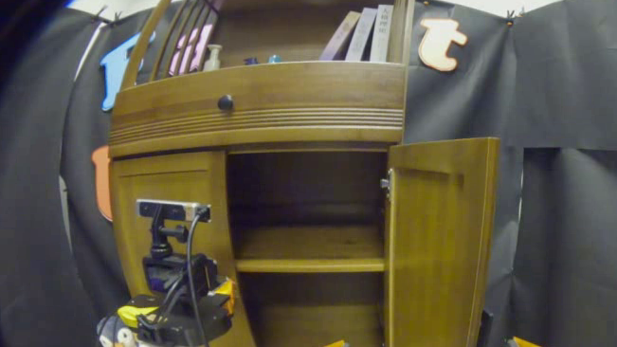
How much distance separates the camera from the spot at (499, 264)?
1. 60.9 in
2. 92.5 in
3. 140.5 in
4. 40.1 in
4
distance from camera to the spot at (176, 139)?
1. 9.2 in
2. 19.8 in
2
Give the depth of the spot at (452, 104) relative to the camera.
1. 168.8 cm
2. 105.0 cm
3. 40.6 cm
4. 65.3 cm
2
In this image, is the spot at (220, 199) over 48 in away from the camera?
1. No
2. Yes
1
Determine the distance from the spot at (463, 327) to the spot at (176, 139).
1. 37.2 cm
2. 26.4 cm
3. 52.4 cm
3
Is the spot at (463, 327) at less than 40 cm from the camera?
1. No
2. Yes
2
